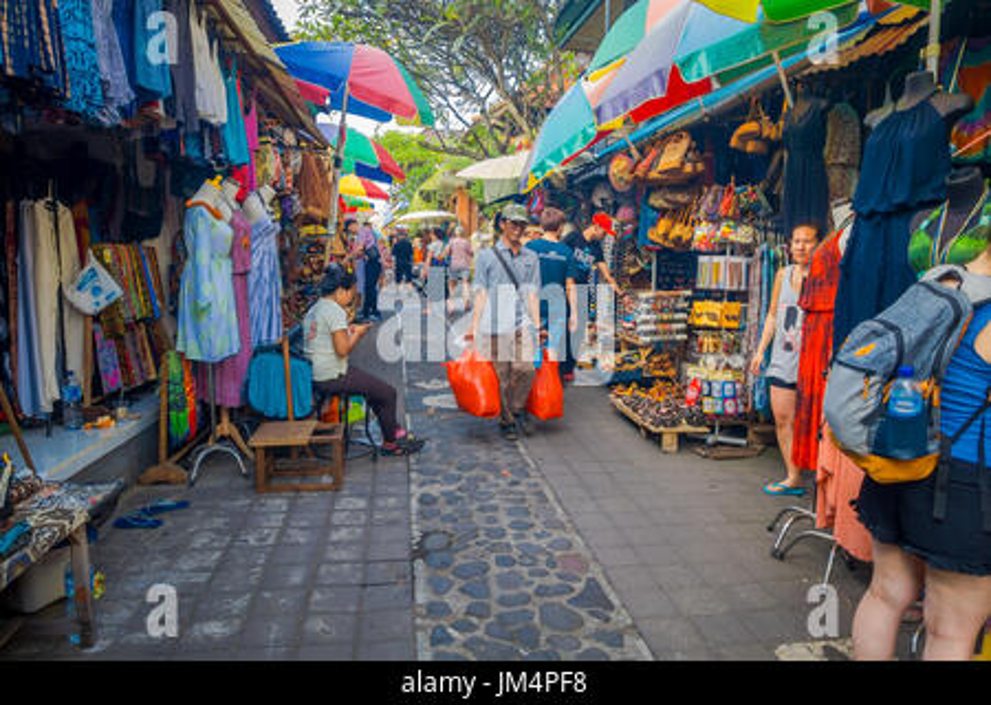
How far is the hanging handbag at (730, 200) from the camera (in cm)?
632.4
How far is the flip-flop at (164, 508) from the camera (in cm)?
469.1
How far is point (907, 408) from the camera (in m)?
2.127
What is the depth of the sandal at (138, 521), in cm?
441.8
